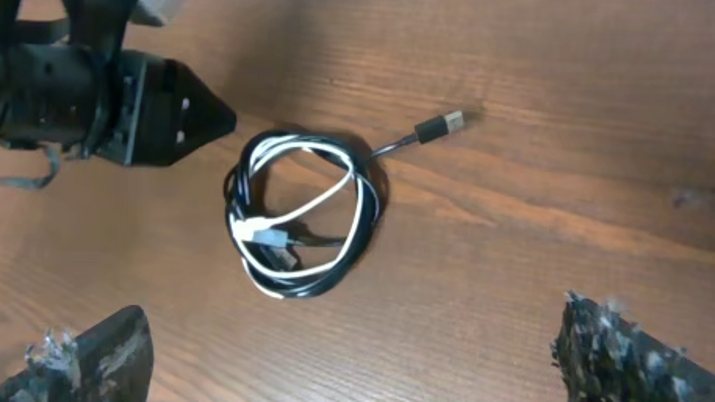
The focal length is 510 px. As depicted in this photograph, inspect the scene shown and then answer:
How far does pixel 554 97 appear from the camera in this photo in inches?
14.17

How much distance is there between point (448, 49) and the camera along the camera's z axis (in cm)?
39.6

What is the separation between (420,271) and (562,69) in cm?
17.7

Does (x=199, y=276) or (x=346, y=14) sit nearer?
(x=199, y=276)

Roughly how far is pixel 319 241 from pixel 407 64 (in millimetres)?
157

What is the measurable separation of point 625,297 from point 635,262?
0.077 ft

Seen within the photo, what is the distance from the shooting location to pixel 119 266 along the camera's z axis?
432 mm

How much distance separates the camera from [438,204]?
0.36 meters

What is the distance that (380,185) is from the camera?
0.38m

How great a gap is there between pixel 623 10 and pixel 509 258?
0.657 feet

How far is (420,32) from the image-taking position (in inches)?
16.10

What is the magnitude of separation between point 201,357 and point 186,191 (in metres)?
0.14

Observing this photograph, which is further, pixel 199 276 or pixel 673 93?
pixel 199 276

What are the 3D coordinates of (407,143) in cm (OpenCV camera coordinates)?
(3.7, -4.4, 38.2)

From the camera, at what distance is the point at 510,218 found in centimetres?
34.6

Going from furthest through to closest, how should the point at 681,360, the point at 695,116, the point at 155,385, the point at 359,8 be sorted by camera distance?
the point at 359,8 > the point at 155,385 > the point at 695,116 > the point at 681,360

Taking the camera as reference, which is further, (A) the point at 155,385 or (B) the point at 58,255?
(B) the point at 58,255

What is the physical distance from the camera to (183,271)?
1.349ft

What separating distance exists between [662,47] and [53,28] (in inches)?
15.36

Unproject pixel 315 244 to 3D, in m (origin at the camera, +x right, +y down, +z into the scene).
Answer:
(-0.032, 0.032, 0.381)

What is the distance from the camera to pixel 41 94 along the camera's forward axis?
0.25 m

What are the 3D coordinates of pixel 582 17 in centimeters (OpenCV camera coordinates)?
(16.6, -13.5, 37.0)

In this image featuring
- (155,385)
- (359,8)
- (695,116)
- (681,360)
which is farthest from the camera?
(359,8)
